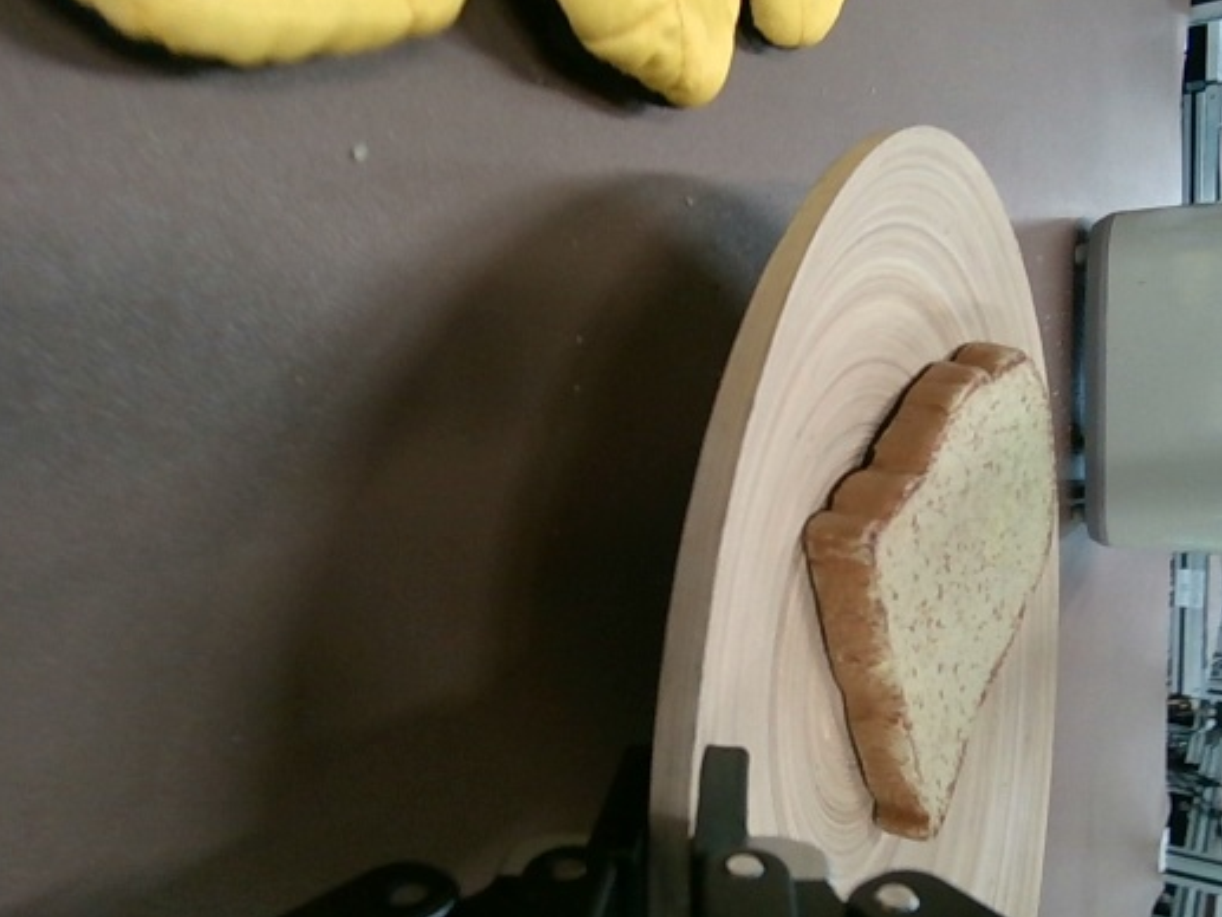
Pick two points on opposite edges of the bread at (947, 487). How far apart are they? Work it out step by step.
Physical size ≈ 12.0 cm
Edges: (851, 730), (1003, 348)
Size in pixels = √((1003 - 851)² + (730 - 348)²) = 411 px
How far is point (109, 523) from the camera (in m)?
0.123
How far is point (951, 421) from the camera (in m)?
0.244
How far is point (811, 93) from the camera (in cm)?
29.7
